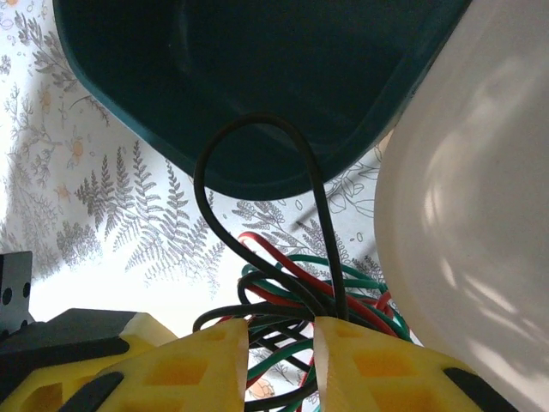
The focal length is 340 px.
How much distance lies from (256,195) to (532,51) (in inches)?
4.25

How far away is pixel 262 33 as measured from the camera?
0.167 meters

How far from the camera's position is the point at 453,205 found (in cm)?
13.7

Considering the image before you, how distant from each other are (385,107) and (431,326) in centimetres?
10.7

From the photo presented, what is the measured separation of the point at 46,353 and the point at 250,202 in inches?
4.45

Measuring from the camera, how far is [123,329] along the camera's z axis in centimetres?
11.5

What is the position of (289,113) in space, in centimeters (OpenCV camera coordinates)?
(0.6, -4.5, 16.5)

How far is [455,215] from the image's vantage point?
0.137 meters

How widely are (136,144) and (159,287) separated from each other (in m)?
0.100

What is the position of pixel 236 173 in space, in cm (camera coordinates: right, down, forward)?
(-1.4, -1.1, 11.8)

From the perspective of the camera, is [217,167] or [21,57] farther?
[21,57]

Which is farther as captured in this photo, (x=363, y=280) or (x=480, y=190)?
(x=363, y=280)

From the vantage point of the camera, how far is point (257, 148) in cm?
15.3

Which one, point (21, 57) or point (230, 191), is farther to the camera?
point (21, 57)

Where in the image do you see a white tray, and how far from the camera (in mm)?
(463, 215), 135 mm

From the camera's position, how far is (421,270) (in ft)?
0.475

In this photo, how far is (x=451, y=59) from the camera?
13.0 cm

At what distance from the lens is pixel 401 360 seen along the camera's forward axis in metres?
0.069
